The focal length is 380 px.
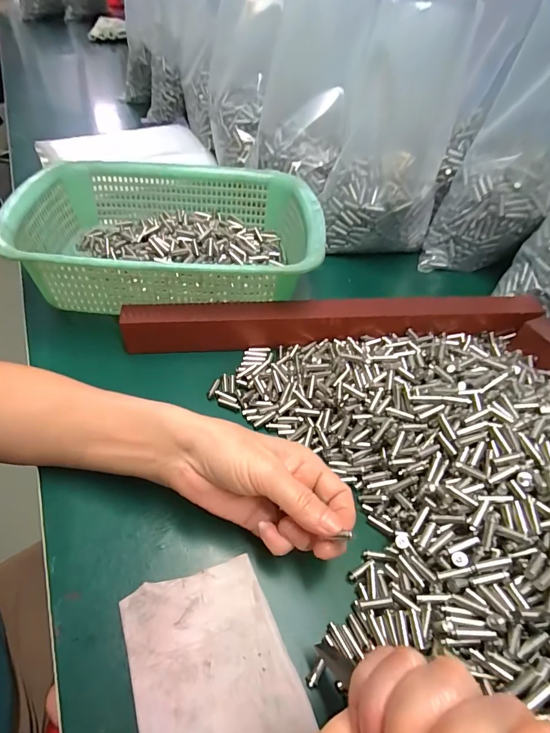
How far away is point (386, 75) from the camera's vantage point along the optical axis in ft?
1.492

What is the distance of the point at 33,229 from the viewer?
1.301 feet

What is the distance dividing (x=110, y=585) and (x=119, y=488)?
6.8cm

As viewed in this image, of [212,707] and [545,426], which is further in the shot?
[545,426]

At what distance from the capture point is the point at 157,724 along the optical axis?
0.170 metres

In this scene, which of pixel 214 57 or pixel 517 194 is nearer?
pixel 517 194

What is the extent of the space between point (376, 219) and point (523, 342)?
7.98 inches

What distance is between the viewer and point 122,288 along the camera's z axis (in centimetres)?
35.2

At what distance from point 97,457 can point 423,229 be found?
1.505 ft

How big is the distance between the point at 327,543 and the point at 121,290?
11.06 inches

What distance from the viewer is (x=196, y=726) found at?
0.172m

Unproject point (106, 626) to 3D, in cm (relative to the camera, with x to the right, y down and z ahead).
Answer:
(-10.2, 15.7, 20.1)

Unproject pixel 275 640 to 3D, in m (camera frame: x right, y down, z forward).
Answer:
(0.000, 0.162, 0.203)

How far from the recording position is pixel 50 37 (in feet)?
4.161

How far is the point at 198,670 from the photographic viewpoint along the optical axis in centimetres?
18.9

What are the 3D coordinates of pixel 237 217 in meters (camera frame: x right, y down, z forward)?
(-0.052, -0.182, 0.521)

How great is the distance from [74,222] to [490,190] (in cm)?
46.6

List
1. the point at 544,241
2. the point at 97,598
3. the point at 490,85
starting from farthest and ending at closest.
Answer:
the point at 490,85
the point at 544,241
the point at 97,598

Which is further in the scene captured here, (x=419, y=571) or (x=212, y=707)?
(x=419, y=571)

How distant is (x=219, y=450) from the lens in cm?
21.1

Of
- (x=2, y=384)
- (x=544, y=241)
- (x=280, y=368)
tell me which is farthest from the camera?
(x=544, y=241)

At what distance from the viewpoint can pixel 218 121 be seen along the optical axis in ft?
2.048

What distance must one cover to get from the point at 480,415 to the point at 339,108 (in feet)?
1.372
